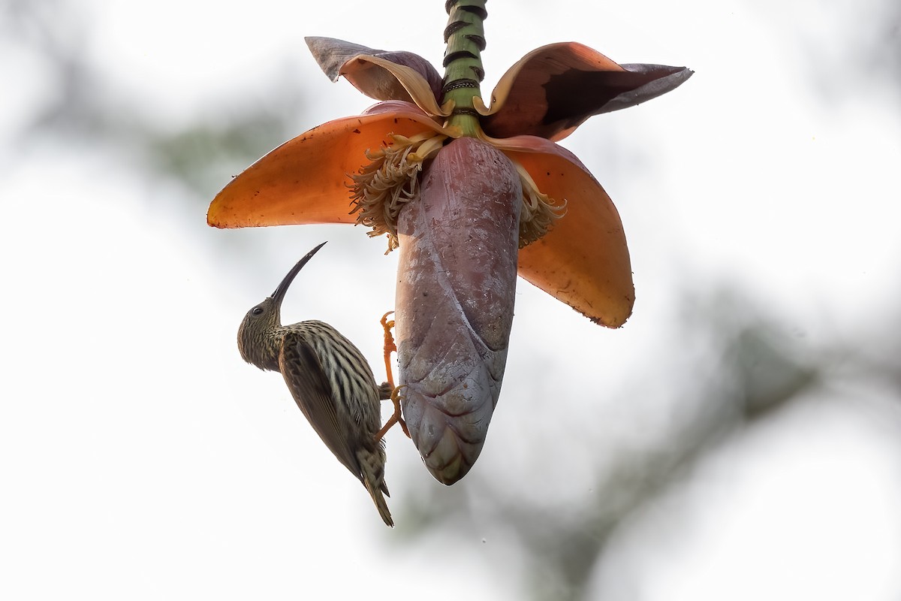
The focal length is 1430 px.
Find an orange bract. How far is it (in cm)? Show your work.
Pixel: (309, 173)
Edge pixels: (210, 224), (420, 113)
Span in the image = sqrt((420 - 210)^2 + (224 - 113)^2) = 238 px
True span: about 12.7 cm
Distance from the camera = focal length * true span / span in the image = 1430 * 12.7 / 238 = 76.3 cm
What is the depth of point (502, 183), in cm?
69.2
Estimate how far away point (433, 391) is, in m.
0.623
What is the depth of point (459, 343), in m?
0.630
